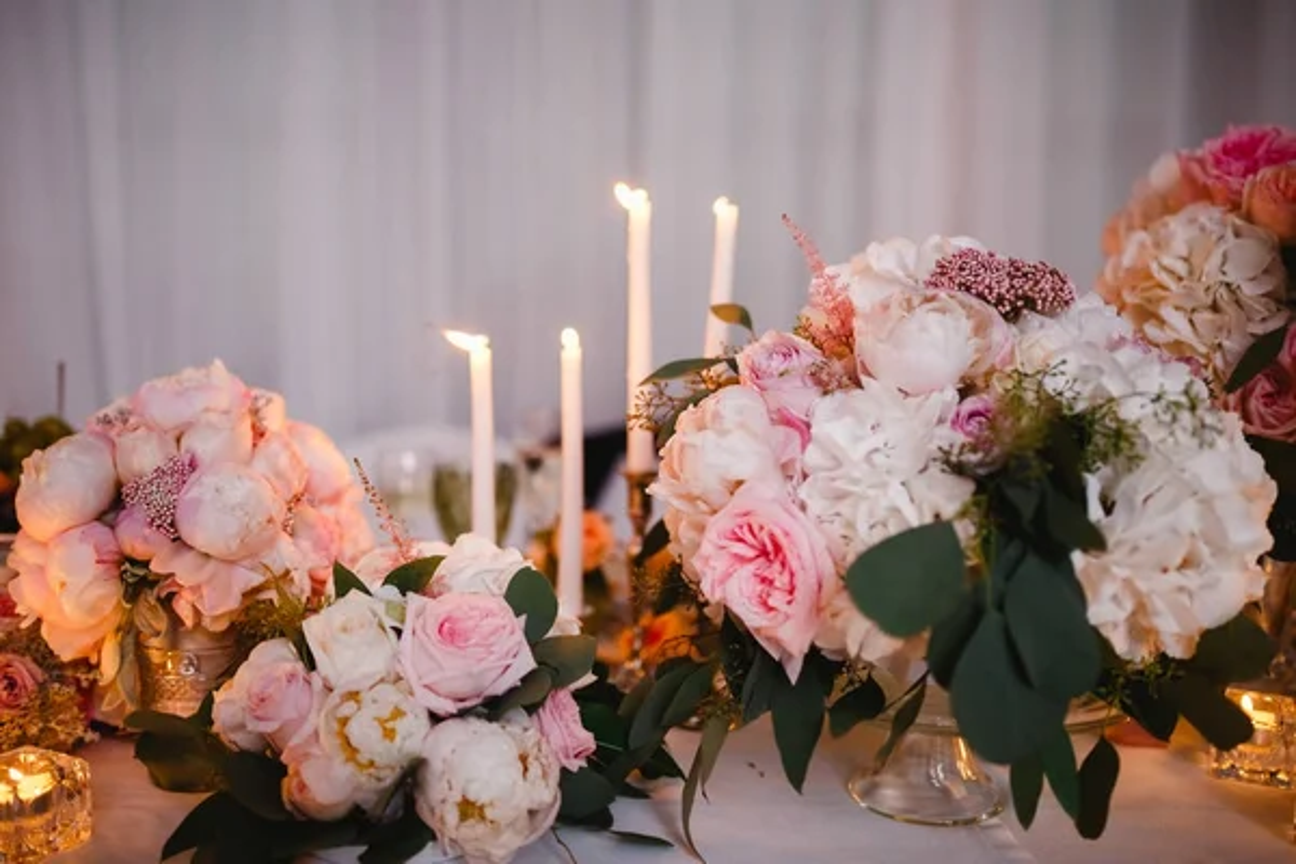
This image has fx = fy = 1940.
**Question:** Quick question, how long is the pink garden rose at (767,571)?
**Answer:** Approximately 11 centimeters.

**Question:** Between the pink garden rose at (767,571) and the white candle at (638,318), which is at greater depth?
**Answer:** The white candle.

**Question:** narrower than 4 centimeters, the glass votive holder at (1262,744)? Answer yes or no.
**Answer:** no

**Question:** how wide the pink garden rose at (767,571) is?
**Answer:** 7 centimeters

